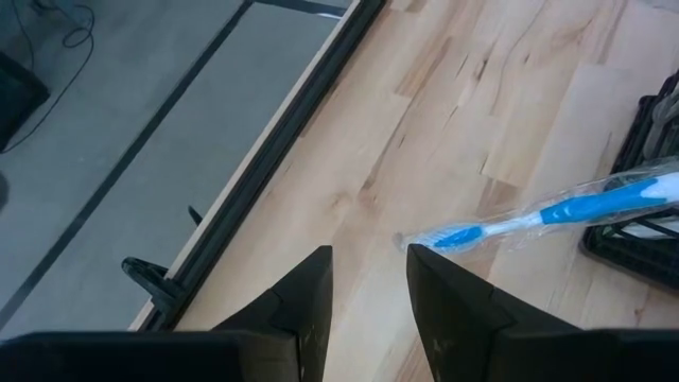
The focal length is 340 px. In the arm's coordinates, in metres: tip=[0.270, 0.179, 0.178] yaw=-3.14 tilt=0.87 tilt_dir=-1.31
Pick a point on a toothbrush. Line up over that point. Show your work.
Toothbrush: pixel (651, 192)
Where the gripper would land: (423, 326)
Gap right in the image: about 0.123 m
Gap up in the image: about 0.044 m
Image right, in the arm's axes = (cos(yaw), sin(yaw)) = (cos(-3.14), sin(-3.14)) = (-1.000, -0.002)
Image up, in the arm's axes = (-sin(yaw), cos(yaw)) = (0.002, -1.000)
Move = gap right * image right + gap up * image up = 0.123 * (-1.000, -0.002) + 0.044 * (0.002, -1.000) = (-0.123, -0.044) m
Goal = tip + move = (0.270, 0.179) + (-0.123, -0.044) = (0.147, 0.135) m
Distance to move = sqrt((-0.123)^2 + (-0.044)^2) = 0.131 m
Already lined up (within 0.02 m)? 0.131 >= 0.02, so no
